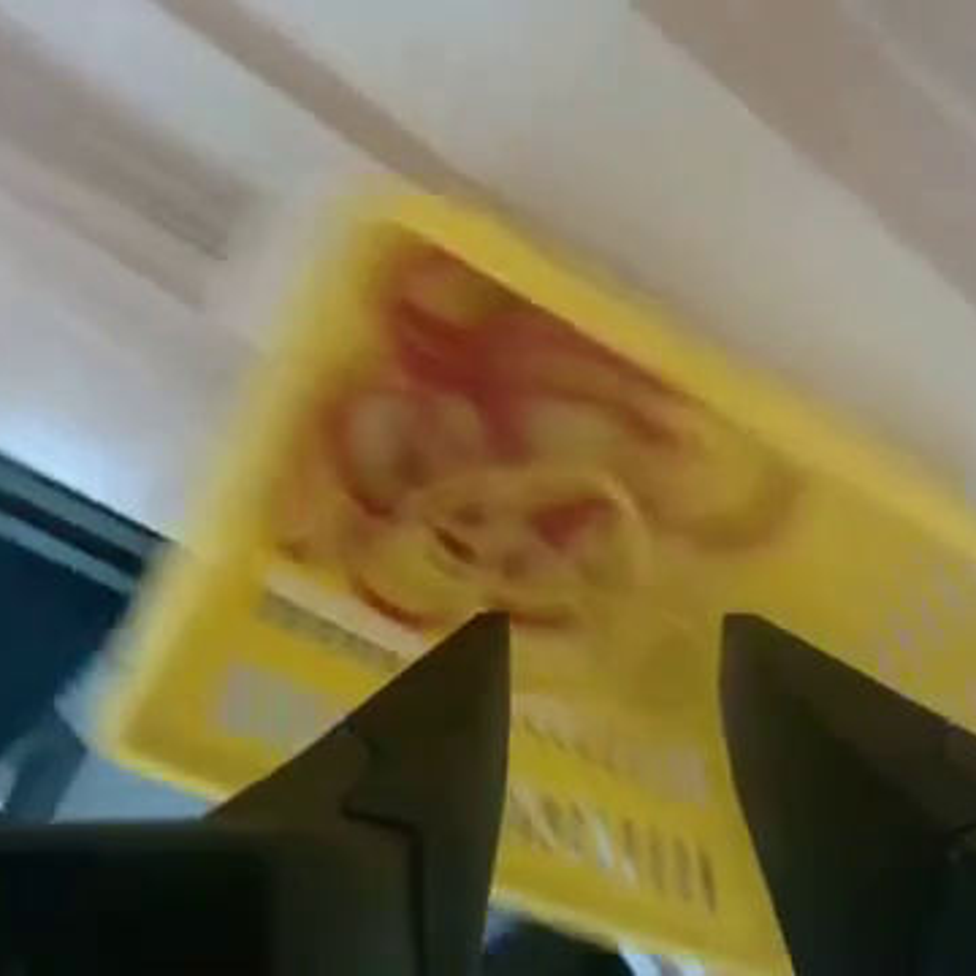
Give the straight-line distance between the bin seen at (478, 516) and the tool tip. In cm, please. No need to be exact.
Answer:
Distance is 8cm.
